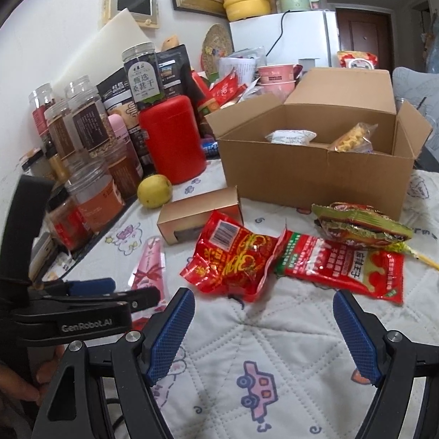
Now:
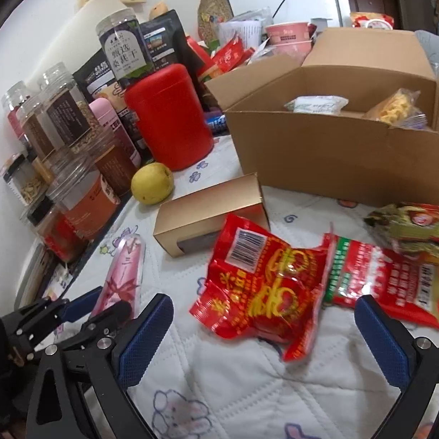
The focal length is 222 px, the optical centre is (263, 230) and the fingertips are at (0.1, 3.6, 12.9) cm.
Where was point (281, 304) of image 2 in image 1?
[244, 264]
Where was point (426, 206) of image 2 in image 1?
[356, 205]
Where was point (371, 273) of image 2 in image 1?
[314, 254]
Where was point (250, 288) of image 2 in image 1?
[224, 260]
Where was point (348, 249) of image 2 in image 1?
[298, 239]
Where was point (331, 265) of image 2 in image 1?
[284, 248]
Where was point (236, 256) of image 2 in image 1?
[217, 238]
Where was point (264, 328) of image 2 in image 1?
[232, 283]
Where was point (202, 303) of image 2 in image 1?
[189, 269]
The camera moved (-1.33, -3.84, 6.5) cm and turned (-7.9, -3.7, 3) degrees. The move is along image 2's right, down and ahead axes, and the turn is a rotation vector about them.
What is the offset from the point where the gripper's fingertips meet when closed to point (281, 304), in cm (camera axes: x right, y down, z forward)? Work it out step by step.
Match in image 1: (244, 264)
Lens distortion: small
Without the rotation = (244, 264) rotated by (7.9, 3.7, -3) degrees = (260, 234)
Parallax in y = 234 − 304 = -70 px
Pixels from centre = 234 − 230 = 4 px
Depth = (focal length × move down − pixels from centre × move ahead) / parallax = (222 × (-3.84) − 4 × 6.5) / (-70) = (-852.48 − 26) / (-70) = -878.48 / (-70) = 12.5 cm
Right of the camera ≈ 1.1 cm
Down from the camera ≈ 4.4 cm
From the fingertips = (right, down, depth) − fingertips = (1.1, 4.4, 12.5) − (0.1, 3.6, 12.9) = (1.0, 0.8, -0.4) cm
Would closing now pinch that exact spot? yes
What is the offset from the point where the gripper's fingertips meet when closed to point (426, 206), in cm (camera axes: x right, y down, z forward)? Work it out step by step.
Match in image 1: (356, 205)
Lens distortion: too large to triangulate
Estimated depth ≈ 11.4 cm
Right of the camera ≈ 10.5 cm
Down from the camera ≈ -1.5 cm
From the fingertips = (right, down, depth) − fingertips = (10.5, -1.5, 11.4) − (0.1, 3.6, 12.9) = (10.4, -5.1, -1.5) cm
Would closing now pinch that exact spot? no
